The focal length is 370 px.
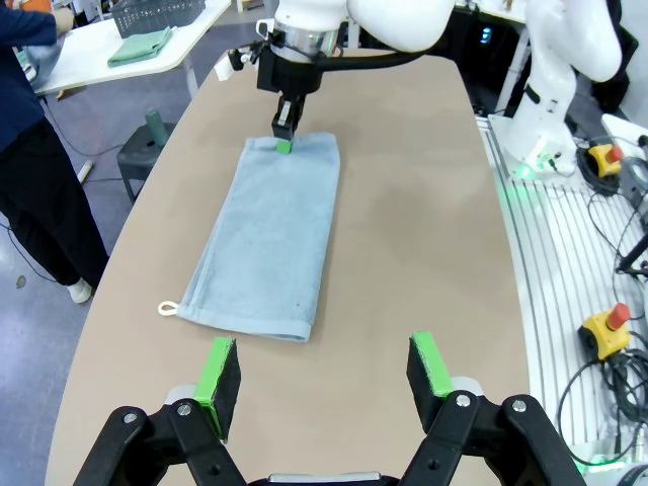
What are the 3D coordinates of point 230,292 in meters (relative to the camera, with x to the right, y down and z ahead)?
(-0.119, 0.054, 0.467)

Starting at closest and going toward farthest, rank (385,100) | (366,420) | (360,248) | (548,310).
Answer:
(366,420), (360,248), (548,310), (385,100)

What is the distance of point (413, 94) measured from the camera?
71.7cm

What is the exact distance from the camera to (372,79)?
0.75m

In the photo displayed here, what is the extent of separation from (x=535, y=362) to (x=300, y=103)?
0.57m

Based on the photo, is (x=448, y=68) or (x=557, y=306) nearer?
(x=557, y=306)

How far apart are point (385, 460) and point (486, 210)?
1.301 ft

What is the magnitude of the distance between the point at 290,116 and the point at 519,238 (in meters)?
0.51

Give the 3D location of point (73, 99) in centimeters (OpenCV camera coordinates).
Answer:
(-208.7, -126.5, 239.9)

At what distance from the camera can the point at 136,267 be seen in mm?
490

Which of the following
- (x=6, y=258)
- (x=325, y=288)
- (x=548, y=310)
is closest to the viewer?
(x=325, y=288)

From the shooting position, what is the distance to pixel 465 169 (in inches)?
23.26

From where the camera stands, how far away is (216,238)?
1.681 feet

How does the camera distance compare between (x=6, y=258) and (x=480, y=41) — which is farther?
(x=480, y=41)

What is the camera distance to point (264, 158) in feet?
1.98

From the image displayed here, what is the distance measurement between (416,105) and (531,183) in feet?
1.11

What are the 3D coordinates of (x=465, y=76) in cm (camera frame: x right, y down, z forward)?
(106.0, -129.0, 237.5)

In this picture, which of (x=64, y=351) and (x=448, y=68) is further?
(x=64, y=351)

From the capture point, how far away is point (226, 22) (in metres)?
3.04

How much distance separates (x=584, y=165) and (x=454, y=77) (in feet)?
1.40

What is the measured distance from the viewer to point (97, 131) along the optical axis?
2112 mm

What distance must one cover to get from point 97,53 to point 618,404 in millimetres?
1683

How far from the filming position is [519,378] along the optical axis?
394 millimetres
